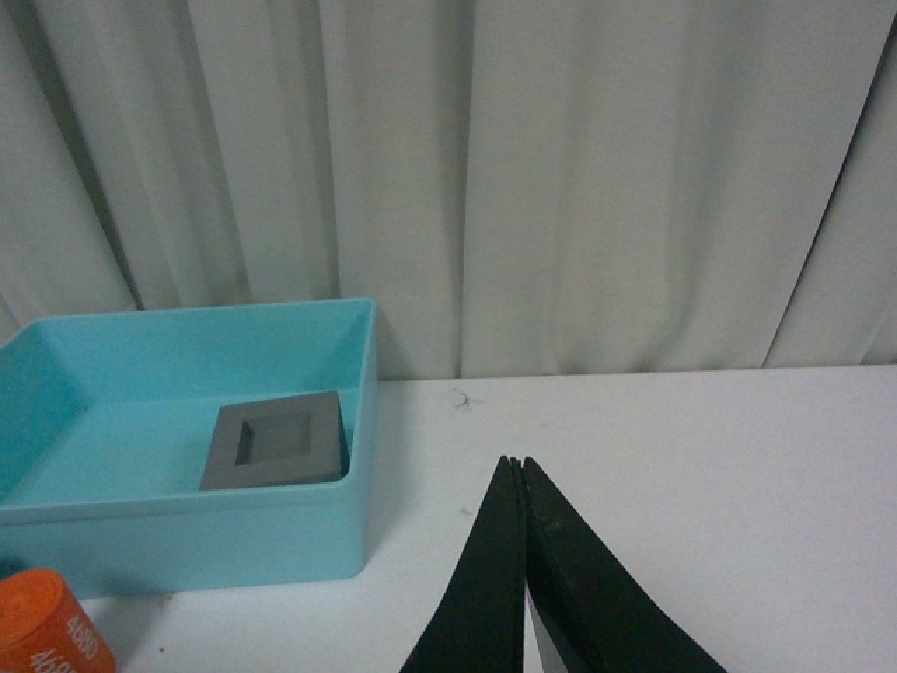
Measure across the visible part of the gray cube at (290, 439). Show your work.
True size ≈ 9.3 cm
Endpoints: (210, 445), (344, 435)
Size in the image = √((344 - 210)² + (445 - 435)²) = 134 px
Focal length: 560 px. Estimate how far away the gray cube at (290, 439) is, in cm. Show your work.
Distance from the camera = focal length × true size / size in the image = 560 × 9.3 / 134 = 38.9 cm
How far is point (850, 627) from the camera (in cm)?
35.4
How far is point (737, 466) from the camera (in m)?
0.473
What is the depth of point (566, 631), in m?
0.069
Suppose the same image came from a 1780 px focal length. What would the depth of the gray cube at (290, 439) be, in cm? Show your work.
Distance from the camera = focal length × true size / size in the image = 1780 × 9.3 / 134 = 123.5 cm
